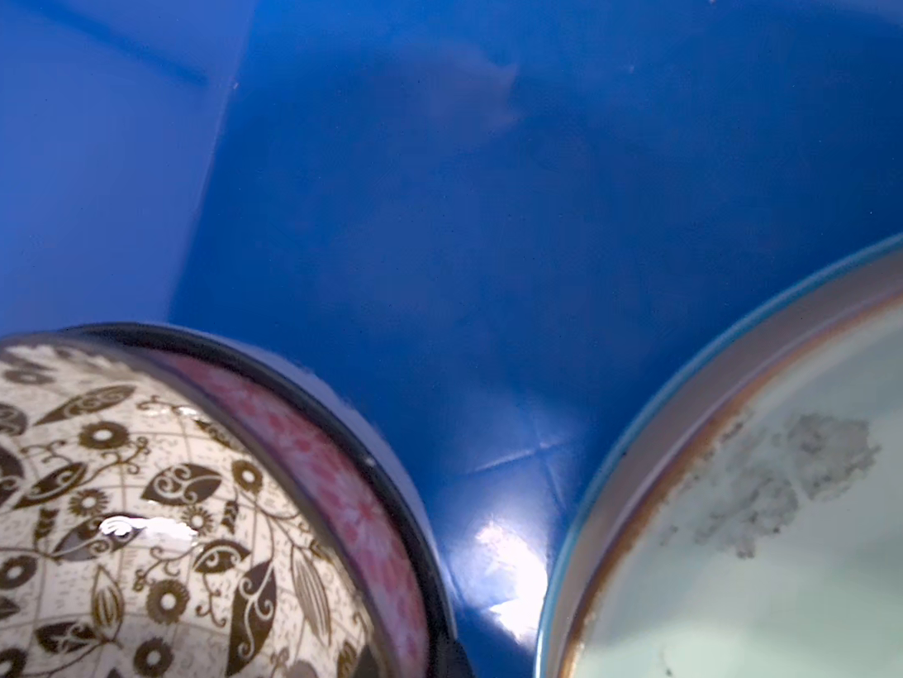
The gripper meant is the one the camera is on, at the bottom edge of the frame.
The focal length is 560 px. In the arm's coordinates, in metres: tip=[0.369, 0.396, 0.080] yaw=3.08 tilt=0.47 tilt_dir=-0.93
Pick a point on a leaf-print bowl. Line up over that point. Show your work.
Leaf-print bowl: pixel (155, 541)
Spot straight below the gripper: (473, 530)
Error right in the picture ≈ -0.070 m
Error up in the picture ≈ 0.004 m
Picture right, in the arm's axes = (cos(yaw), sin(yaw)) = (cos(3.08), sin(3.08)) = (-0.998, 0.062)
Picture up, in the arm's axes = (-sin(yaw), cos(yaw)) = (-0.062, -0.998)
Move = error right × picture right + error up × picture up = -0.070 × (-0.998, 0.062) + 0.004 × (-0.062, -0.998) = (0.070, -0.008) m
Target = tip + move = (0.369, 0.396) + (0.070, -0.008) = (0.439, 0.388) m
Length of the move = √(0.070² + (-0.008)²) = 0.070 m
Lined up to begin with (within 0.02 m)? 0.070 ≥ 0.02, so no
